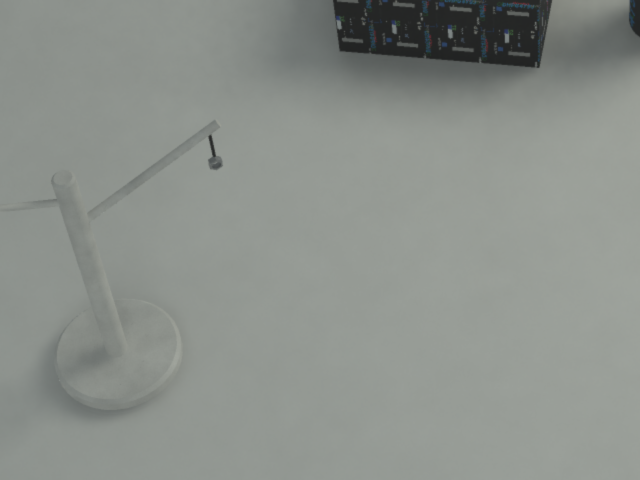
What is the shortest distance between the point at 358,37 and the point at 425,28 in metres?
0.065

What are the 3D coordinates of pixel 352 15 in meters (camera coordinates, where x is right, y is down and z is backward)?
(0.029, -0.198, -1.704)

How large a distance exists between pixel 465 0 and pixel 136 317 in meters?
0.398

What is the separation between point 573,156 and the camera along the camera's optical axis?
1642 millimetres

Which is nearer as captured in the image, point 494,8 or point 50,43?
point 494,8

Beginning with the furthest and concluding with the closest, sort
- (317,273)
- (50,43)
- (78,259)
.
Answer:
(50,43)
(317,273)
(78,259)

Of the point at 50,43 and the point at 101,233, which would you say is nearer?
the point at 101,233

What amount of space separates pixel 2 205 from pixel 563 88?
0.550 metres

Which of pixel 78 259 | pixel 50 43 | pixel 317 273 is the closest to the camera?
pixel 78 259

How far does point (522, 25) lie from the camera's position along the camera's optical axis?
1670 millimetres

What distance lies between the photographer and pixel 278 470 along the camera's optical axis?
1.478 meters

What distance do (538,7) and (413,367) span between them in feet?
1.133

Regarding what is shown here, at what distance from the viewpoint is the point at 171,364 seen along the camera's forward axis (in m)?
1.532

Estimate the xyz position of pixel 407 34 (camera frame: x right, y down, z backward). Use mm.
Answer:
(78, -182, -1709)

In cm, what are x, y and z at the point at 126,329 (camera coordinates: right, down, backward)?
(-15.6, 7.2, -155.8)

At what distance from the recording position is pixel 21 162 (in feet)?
5.578

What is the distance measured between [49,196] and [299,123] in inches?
8.94

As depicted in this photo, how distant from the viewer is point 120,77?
1752mm

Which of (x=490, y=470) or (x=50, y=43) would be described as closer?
(x=490, y=470)

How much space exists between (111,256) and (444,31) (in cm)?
35.4

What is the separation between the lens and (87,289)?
147.5cm

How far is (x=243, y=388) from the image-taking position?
1528 mm

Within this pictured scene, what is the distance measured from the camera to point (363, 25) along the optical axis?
1711 millimetres
